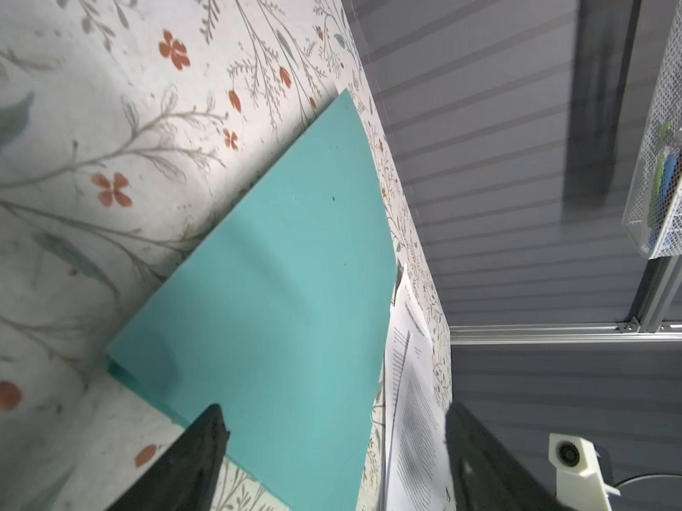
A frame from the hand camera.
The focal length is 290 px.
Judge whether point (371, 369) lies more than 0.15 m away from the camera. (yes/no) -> yes
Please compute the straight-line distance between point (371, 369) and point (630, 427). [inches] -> My estimate is 28.6 in.
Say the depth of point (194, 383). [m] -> Around 0.118 m.
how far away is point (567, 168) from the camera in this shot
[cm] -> Depth: 51.2 cm.
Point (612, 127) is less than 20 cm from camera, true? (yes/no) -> no
